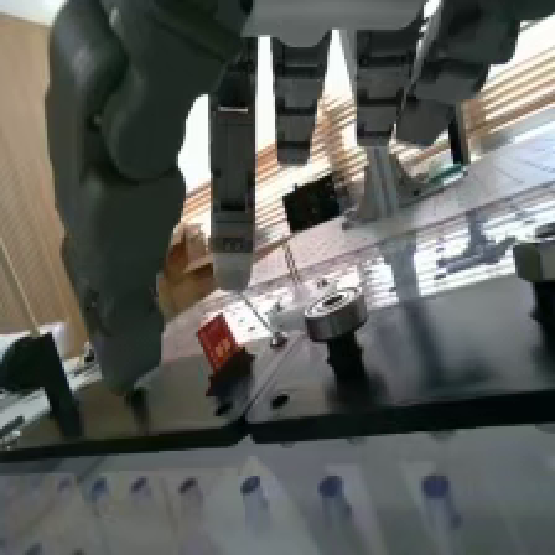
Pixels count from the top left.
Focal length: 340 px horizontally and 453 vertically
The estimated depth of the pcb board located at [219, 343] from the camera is 0.156 m.
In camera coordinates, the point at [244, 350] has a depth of 0.164 m.
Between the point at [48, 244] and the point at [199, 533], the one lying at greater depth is the point at [48, 244].
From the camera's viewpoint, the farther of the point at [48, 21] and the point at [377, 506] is the point at [48, 21].
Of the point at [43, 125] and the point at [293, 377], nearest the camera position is the point at [293, 377].
